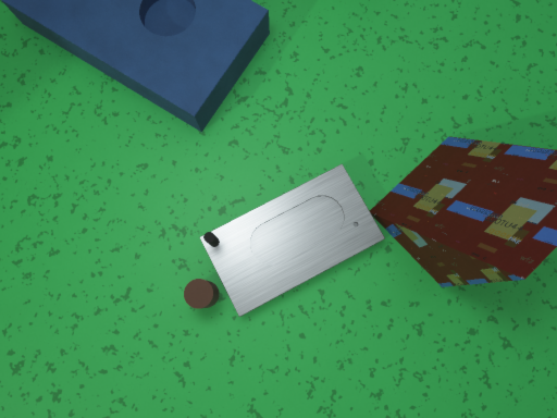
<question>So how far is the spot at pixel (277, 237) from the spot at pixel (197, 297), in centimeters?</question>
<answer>8.3</answer>
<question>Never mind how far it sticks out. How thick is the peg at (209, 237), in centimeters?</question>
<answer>0.9</answer>
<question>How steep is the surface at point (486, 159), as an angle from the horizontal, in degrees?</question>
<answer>57</answer>
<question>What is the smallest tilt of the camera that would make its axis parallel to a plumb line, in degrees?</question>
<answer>11</answer>
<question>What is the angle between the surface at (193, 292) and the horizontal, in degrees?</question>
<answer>0</answer>
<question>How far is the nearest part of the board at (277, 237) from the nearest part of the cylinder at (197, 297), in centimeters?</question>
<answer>0.6</answer>
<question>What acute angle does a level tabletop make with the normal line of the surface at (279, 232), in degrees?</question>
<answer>90</answer>
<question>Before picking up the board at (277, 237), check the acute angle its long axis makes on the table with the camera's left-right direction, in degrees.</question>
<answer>28</answer>
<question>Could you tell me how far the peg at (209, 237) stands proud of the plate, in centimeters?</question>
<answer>3.0</answer>
